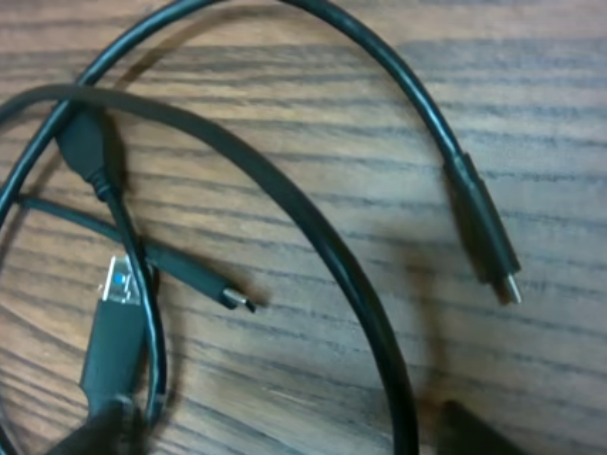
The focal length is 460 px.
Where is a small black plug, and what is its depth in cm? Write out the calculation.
Position in the image: (90, 141)
Opposite edges: (70, 120), (123, 178)
Span in the image = sqrt((123 - 70)**2 + (178 - 120)**2) = 79 px
Physical span ~ 2.4 cm
Depth = focal length * physical span / span in the image = 460 * 2.4 / 79 = 14.0 cm
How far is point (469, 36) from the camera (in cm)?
11.8
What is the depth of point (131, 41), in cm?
13.6
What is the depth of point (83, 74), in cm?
14.0
